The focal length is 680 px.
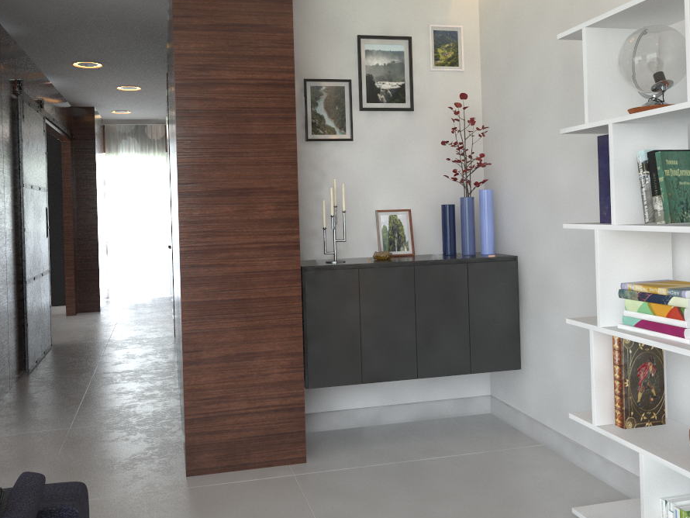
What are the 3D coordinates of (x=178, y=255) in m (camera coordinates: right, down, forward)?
(-0.79, -0.02, 3.26)

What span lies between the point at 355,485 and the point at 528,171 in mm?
1706

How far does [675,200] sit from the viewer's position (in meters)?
2.22

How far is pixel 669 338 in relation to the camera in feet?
7.14

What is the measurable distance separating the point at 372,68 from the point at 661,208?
1.91 meters

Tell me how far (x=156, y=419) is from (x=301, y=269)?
1.43 metres

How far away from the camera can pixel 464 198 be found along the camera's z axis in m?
3.67

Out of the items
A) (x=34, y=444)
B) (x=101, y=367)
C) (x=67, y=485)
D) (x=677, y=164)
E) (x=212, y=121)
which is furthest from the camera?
(x=101, y=367)

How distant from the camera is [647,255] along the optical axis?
2467 mm

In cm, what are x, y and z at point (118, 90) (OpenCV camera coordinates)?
(-247, -183, 729)

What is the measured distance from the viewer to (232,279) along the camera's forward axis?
3.14m

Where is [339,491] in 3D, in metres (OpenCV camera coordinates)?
(-0.02, 0.97, 2.95)

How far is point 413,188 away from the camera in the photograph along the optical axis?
380 cm

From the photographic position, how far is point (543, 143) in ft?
10.8

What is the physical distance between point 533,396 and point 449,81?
175 cm

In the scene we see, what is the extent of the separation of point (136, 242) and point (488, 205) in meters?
7.19

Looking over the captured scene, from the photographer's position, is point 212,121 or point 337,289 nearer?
point 212,121

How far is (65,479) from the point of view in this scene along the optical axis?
10.3 feet

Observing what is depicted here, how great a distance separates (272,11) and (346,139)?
832 mm

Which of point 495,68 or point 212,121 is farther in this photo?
point 495,68

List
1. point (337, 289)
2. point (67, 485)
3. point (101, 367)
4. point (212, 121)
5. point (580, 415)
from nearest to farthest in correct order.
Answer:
point (67, 485) → point (580, 415) → point (212, 121) → point (337, 289) → point (101, 367)

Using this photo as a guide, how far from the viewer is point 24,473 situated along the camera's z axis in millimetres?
1568
